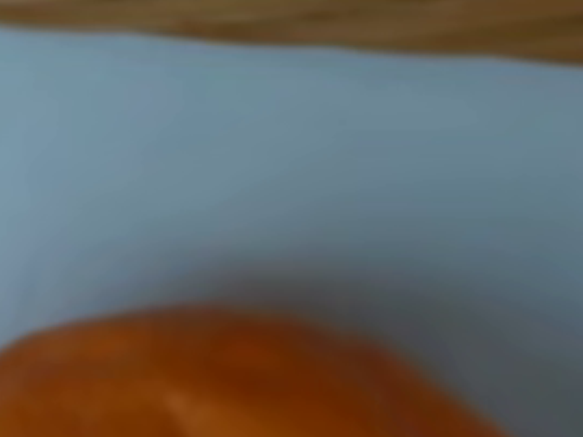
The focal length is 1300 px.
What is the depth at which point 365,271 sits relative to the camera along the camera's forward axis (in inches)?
5.92

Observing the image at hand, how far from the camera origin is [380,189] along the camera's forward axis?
15.1cm

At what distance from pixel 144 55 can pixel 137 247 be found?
2.2 centimetres

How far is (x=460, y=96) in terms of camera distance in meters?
0.15

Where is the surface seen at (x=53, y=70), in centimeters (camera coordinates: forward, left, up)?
(15.0, 2.8, 1.7)

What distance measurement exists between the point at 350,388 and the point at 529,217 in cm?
4.7

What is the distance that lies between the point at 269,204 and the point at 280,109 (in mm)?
11

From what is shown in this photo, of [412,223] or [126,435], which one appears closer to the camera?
[126,435]

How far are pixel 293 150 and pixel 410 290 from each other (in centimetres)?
2.1

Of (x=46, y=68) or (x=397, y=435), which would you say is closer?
(x=397, y=435)

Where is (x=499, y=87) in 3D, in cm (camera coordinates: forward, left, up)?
(15.1, -2.4, 1.5)

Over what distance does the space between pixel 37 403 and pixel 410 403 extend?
0.106 ft

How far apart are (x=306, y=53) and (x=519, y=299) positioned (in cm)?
3.7

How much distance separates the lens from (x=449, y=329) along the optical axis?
15.0 cm

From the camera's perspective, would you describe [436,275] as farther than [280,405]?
Yes

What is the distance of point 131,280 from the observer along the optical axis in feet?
0.49

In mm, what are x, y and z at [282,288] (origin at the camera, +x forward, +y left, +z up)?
(150, 1, -8)

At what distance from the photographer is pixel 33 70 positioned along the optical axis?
0.494 ft

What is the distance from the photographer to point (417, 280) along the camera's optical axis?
0.15 meters

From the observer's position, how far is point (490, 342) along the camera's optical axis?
15.0cm

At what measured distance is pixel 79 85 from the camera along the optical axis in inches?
5.92
